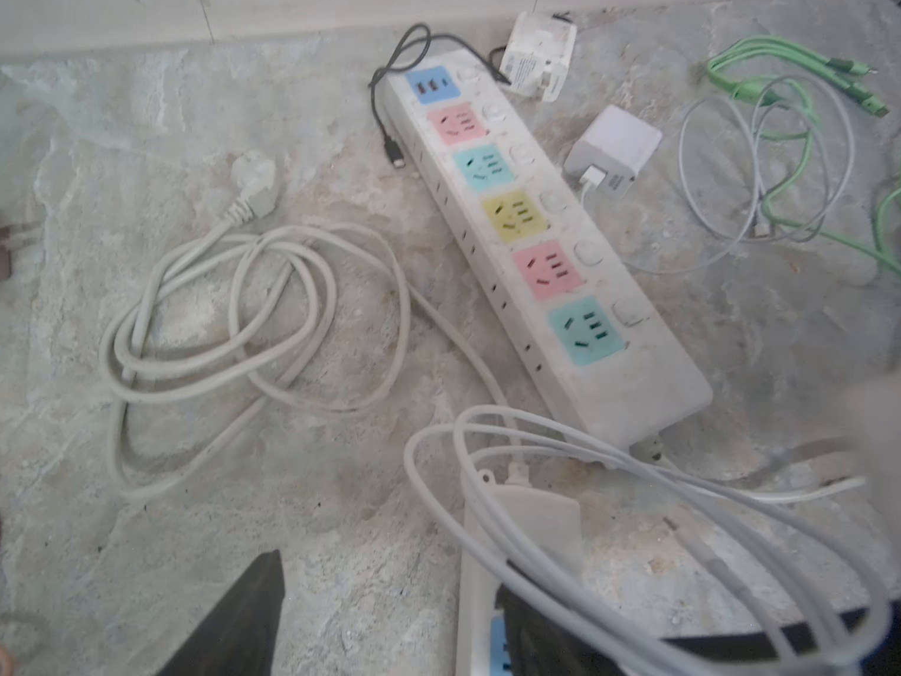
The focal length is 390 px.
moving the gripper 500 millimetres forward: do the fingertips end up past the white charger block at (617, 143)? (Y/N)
Y

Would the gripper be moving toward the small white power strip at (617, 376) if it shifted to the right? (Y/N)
Y

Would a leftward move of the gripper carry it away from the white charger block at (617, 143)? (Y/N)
Y

